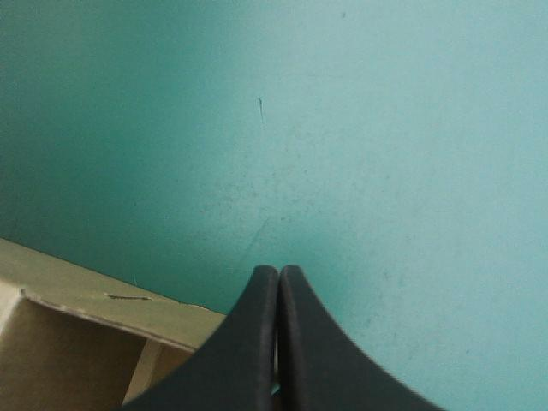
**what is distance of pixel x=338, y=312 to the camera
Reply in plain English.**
It's about 28.6 centimeters away.

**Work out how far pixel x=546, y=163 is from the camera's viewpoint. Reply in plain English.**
That's 28.8 centimeters.

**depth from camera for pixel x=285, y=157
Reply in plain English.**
30.3 centimeters, roughly.

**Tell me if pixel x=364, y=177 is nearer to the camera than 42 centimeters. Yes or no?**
yes

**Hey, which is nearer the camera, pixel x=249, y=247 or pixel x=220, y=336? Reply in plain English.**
pixel x=220, y=336

